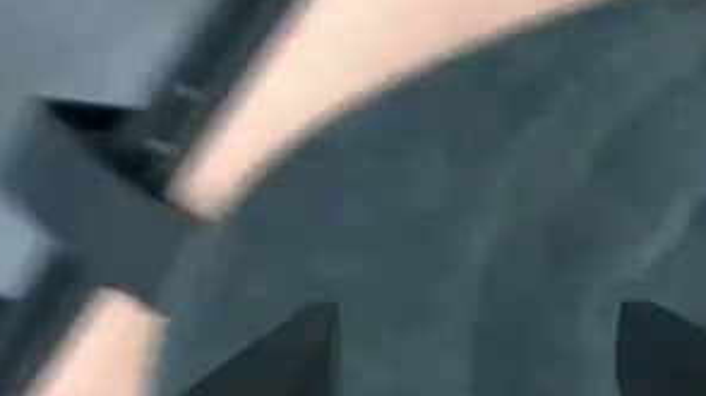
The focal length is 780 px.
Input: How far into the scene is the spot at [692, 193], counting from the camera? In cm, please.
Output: 12.0 centimetres
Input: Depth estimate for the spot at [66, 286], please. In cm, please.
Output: 21.4 centimetres
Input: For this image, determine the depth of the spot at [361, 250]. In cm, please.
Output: 15.8 centimetres
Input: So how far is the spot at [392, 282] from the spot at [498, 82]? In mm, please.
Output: 45 millimetres
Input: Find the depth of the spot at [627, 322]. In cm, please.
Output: 10.1 centimetres
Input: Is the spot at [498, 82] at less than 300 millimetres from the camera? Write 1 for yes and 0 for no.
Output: 1
